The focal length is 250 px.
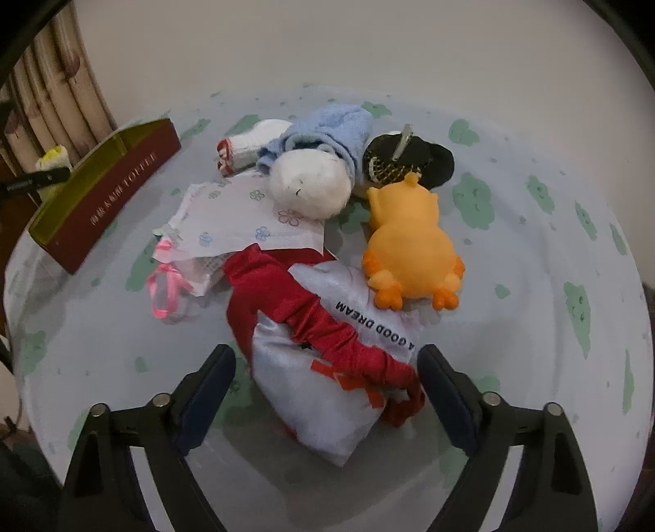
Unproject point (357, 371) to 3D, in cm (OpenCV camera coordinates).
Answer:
(1.3, 4.1, 10.4)

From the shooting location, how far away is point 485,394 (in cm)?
6.9

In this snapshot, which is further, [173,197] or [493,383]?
[173,197]

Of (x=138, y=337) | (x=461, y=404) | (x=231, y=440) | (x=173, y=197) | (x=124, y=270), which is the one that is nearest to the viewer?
(x=461, y=404)

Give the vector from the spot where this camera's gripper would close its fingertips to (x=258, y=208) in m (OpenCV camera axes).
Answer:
(-0.038, -0.074, 0.001)

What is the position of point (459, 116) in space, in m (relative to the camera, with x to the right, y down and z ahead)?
(0.197, -0.240, 0.282)

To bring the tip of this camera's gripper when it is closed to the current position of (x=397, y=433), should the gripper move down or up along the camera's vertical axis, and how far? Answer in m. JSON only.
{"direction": "down", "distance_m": 0.043}

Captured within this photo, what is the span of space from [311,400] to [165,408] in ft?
0.190

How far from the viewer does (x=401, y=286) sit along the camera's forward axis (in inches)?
4.89

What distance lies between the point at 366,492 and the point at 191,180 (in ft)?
0.993

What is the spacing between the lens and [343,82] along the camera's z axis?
0.328m

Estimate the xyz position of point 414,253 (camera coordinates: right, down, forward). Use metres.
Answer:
(0.044, -0.012, 0.124)

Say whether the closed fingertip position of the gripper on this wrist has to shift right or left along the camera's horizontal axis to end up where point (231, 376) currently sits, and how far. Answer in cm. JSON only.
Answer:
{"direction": "left", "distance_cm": 4.5}

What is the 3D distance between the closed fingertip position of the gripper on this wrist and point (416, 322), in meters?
0.052

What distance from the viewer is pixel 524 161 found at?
23.7cm

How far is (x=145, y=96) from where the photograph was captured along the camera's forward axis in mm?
437

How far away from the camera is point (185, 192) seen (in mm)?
219

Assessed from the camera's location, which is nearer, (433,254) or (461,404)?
(461,404)

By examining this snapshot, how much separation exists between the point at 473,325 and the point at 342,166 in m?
0.121

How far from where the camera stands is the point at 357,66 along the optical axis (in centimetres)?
29.7

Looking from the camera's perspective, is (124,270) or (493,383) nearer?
(493,383)

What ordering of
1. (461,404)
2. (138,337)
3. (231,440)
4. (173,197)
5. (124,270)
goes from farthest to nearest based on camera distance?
(173,197)
(124,270)
(138,337)
(231,440)
(461,404)

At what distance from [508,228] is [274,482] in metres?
0.252

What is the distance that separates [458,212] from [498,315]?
94mm

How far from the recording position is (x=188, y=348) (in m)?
0.136

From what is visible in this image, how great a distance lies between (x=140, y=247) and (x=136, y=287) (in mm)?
45

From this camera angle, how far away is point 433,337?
136 millimetres
